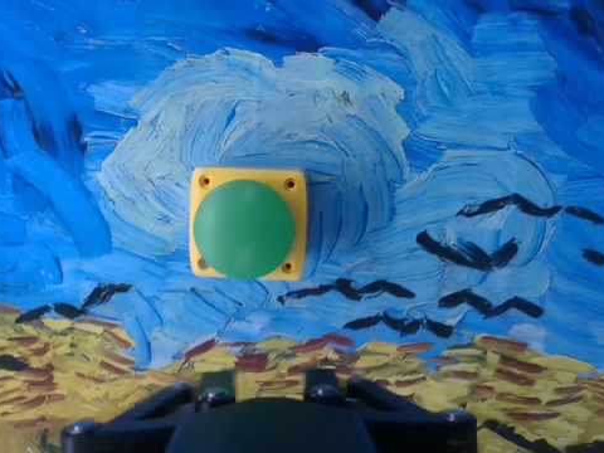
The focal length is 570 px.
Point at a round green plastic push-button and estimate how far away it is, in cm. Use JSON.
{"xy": [243, 227], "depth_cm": 33.0}
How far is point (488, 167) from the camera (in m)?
0.405
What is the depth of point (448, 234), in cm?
41.2
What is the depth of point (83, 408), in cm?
44.4
